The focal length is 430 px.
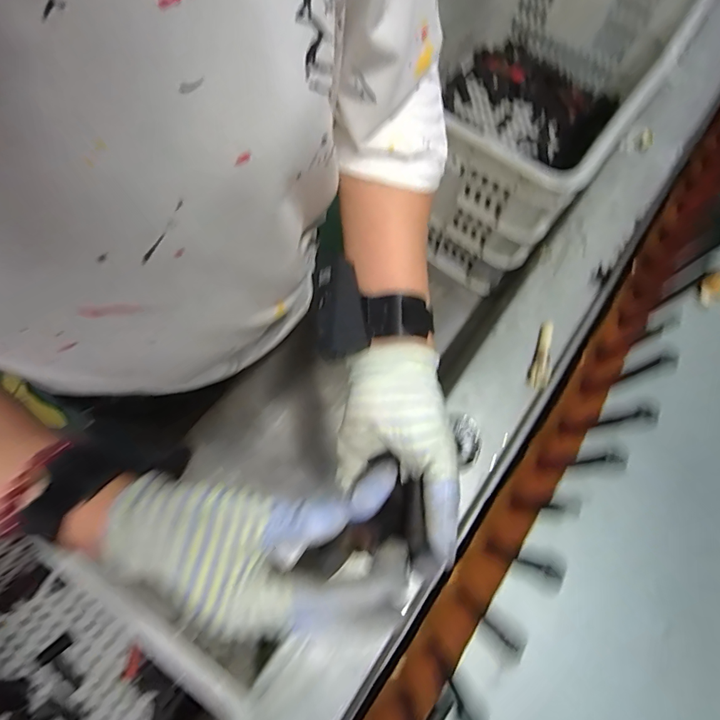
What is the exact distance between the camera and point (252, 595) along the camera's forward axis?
25.0 centimetres

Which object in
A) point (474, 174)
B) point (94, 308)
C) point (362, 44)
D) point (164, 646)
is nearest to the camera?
point (94, 308)

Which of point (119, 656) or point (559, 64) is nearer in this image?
point (119, 656)

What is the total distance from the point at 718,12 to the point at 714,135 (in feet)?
1.59

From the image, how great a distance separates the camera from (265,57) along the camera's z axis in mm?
175

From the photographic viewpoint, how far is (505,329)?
1.880ft

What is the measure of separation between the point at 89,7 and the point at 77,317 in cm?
13.2

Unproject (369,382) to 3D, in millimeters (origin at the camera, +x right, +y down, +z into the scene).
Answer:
(7, 15, 309)

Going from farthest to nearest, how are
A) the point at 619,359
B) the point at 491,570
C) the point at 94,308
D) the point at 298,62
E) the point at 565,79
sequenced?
the point at 565,79
the point at 619,359
the point at 491,570
the point at 94,308
the point at 298,62

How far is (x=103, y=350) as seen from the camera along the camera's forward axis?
25.1cm

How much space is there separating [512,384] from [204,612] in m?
0.42

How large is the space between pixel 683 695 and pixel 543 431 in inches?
12.72

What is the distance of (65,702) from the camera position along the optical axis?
53.6cm

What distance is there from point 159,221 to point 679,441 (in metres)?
1.11

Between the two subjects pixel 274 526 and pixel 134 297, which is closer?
pixel 134 297

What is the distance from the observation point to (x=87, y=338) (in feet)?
0.77

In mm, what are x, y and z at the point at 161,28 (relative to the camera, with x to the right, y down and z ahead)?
(-72, -120, 153)

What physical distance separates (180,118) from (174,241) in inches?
2.36

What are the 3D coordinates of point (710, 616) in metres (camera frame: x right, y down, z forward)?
(0.403, 0.292, 0.498)

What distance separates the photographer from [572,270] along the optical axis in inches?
22.48

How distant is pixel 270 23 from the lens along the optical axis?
0.17 meters

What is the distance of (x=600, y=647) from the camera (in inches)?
20.98

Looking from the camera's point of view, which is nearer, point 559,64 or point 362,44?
point 362,44
